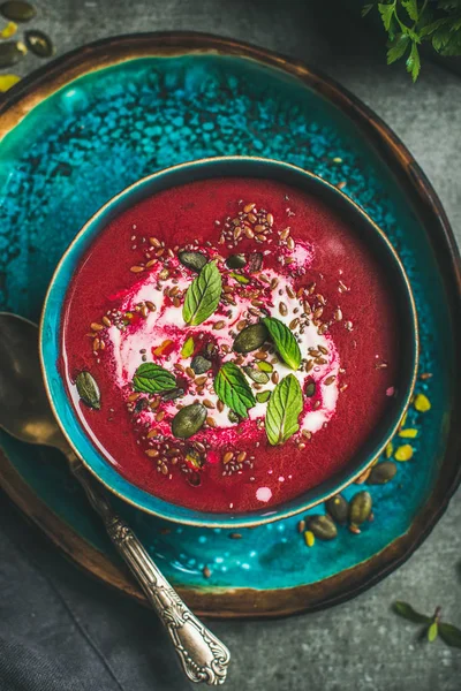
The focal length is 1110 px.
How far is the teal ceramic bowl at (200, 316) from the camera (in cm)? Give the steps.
Edge pixels: (40, 342), (419, 342)
True size ≈ 16.1 cm
Size in pixels = 419 − 40 = 379 px
Distance = focal length × true size ÷ size in pixels = 1110 × 16.1 ÷ 379 = 47.2 cm
